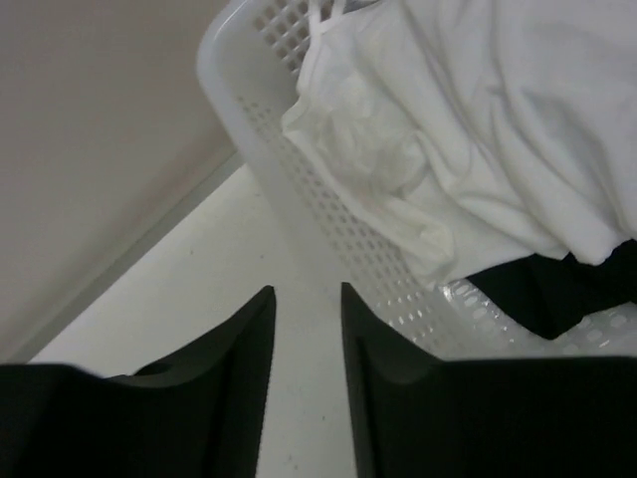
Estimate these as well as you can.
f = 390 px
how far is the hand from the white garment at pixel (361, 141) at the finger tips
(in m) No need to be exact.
0.14 m

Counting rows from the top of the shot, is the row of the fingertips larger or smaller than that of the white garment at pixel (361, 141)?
larger

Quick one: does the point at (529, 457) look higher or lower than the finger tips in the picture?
lower

